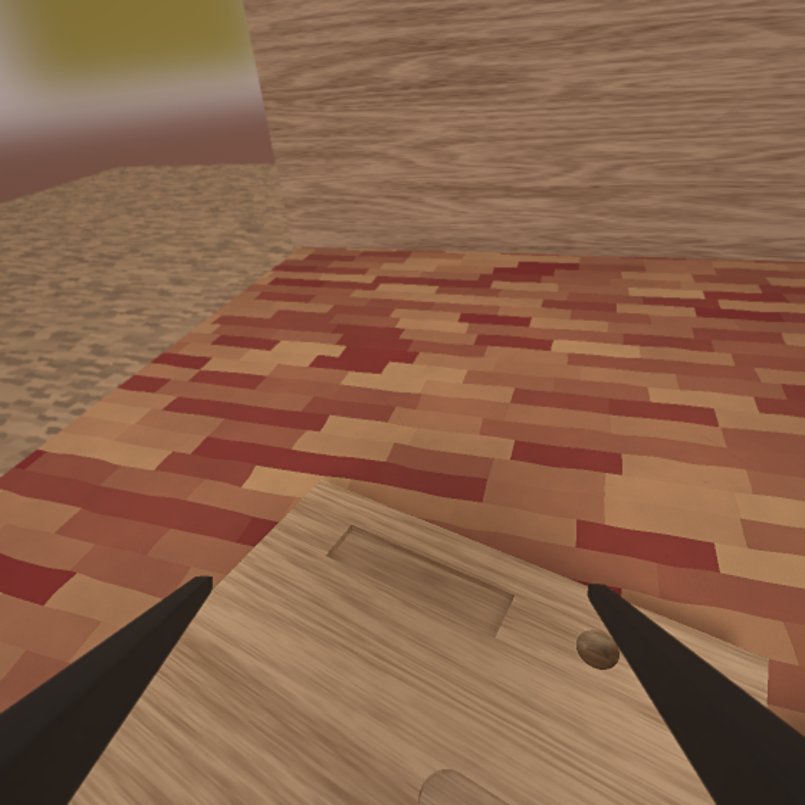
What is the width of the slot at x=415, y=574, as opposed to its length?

approx. 2 centimeters

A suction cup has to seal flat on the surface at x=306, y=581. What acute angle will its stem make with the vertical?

approx. 0 deg

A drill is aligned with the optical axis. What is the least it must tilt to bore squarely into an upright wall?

approx. 35 deg

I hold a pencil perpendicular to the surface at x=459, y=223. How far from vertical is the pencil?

approx. 90 deg

